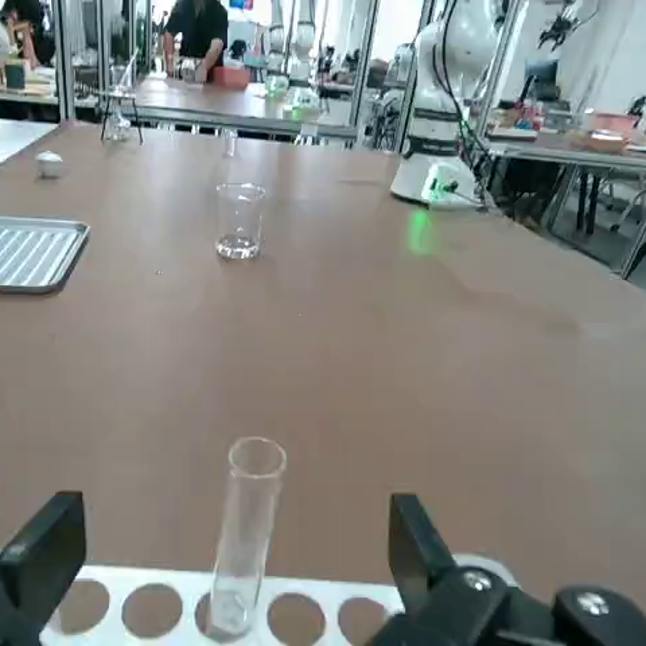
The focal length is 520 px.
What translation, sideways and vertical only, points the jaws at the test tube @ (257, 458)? right: 0.5 centimeters, up: 0.7 centimeters
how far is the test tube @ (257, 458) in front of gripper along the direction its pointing 1.5 centimeters
